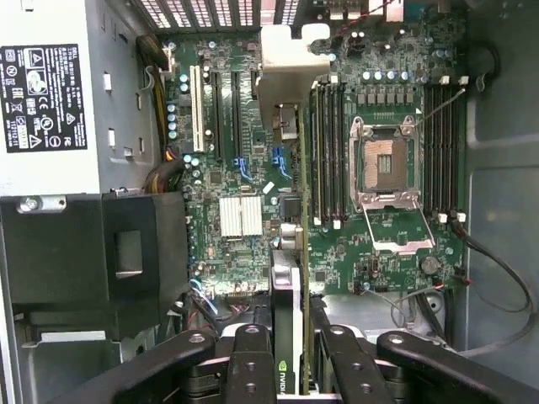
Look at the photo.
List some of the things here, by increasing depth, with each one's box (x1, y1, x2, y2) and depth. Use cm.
- black plastic box: [0, 193, 188, 340]; 21.8 cm
- green motherboard: [166, 13, 466, 297]; 34.3 cm
- silver heatsink: [219, 196, 263, 237]; 35.4 cm

